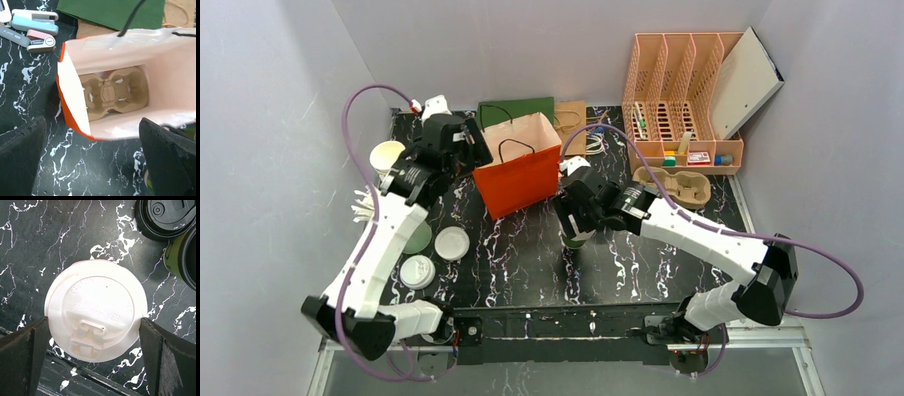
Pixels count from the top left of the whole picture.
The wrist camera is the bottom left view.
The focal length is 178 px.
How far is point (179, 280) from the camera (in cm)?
30.2
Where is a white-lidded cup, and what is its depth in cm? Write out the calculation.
Pixel: (95, 302)
Opposite edges: (73, 357), (116, 264)
Span in pixels = √((116 - 73)² + (357 - 264)²) = 102 px
True span ≈ 8.5 cm
Distance from the camera = focal length · true span / span in pixels = 178 · 8.5 / 102 = 14.8 cm
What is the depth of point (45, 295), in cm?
31.2
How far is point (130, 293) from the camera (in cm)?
13.7
